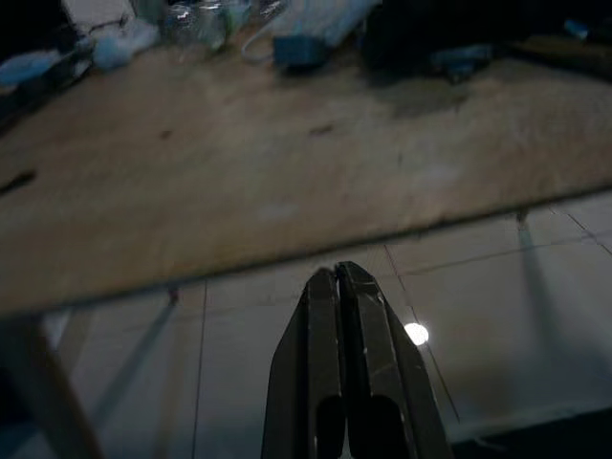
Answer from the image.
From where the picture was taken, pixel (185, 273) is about 210 mm away.
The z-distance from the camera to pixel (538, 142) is 241 mm.
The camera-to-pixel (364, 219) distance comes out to 215 mm.
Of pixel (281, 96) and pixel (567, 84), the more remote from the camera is pixel (281, 96).
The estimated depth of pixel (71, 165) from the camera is 321 mm.
